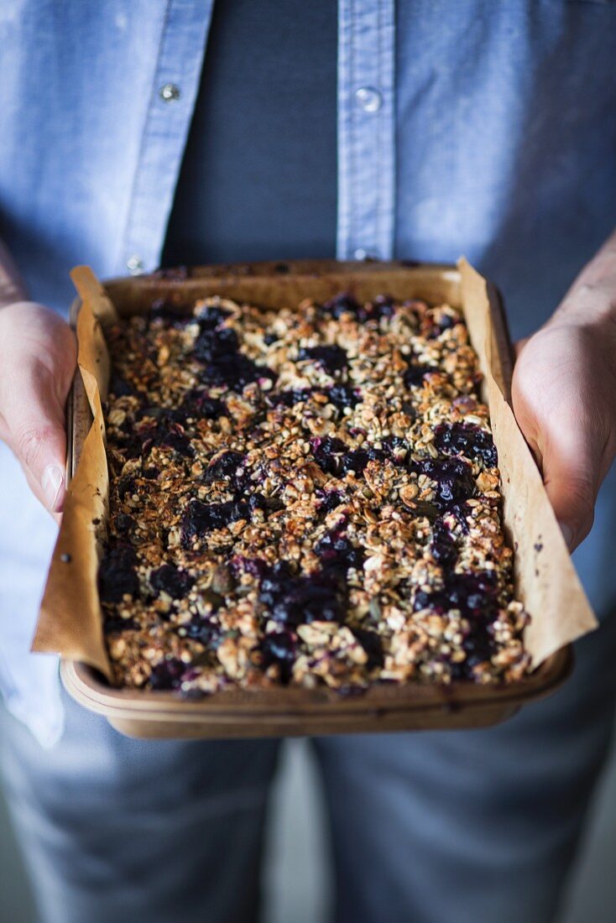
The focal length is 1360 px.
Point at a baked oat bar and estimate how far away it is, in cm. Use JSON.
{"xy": [302, 500], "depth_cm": 63.9}
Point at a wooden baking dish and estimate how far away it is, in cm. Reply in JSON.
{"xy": [324, 700], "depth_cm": 54.4}
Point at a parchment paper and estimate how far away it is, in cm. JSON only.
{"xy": [517, 477], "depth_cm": 62.4}
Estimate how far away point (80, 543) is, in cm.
59.9
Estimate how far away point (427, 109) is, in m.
0.73
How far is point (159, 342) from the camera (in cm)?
73.1
